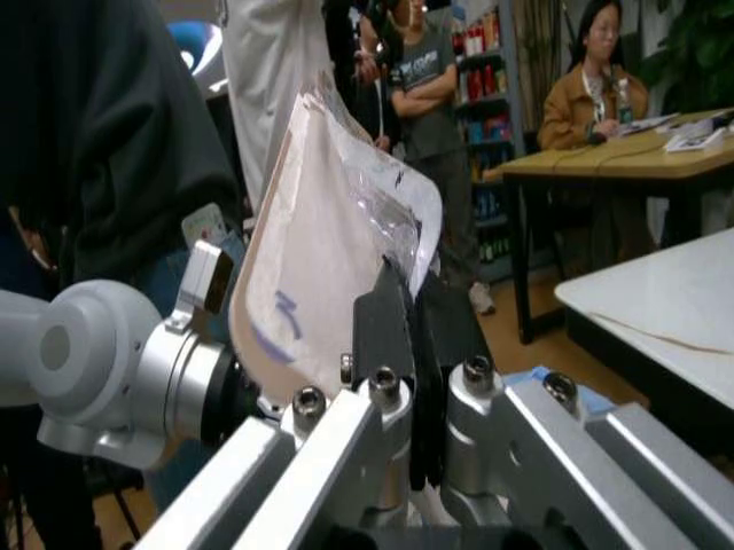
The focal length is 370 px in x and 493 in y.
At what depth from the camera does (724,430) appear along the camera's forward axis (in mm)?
286

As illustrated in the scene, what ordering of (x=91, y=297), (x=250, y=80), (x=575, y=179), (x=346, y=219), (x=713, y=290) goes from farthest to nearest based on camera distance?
(x=575, y=179)
(x=250, y=80)
(x=713, y=290)
(x=91, y=297)
(x=346, y=219)

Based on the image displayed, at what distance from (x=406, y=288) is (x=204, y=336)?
0.258 metres

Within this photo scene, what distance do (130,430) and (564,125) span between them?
2.009 m

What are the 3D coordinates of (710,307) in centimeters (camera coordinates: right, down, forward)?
(34.9, 2.4, 36.9)

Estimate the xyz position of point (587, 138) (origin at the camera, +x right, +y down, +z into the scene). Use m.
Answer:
(1.018, -0.472, 1.673)

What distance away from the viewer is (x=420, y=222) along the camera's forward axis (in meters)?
0.140

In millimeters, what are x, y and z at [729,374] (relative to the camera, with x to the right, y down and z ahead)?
(291, 58, 292)

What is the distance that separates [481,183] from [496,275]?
0.519 m

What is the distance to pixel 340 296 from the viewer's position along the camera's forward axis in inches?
5.80

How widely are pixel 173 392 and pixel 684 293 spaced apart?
51.9 centimetres

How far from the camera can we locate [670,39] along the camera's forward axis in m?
2.073

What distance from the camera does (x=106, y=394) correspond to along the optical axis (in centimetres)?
29.4

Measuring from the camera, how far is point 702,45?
191.1 centimetres

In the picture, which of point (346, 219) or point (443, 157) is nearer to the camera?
point (346, 219)

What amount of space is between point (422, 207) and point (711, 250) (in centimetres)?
52.3

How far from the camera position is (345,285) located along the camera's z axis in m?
0.147

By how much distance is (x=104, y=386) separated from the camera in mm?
294

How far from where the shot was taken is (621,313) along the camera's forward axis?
40.6 centimetres

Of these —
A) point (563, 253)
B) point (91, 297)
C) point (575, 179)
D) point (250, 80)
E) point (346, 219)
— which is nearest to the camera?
point (346, 219)

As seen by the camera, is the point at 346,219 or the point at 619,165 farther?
the point at 619,165

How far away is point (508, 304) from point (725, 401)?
2.184 meters

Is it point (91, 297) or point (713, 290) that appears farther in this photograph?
point (713, 290)
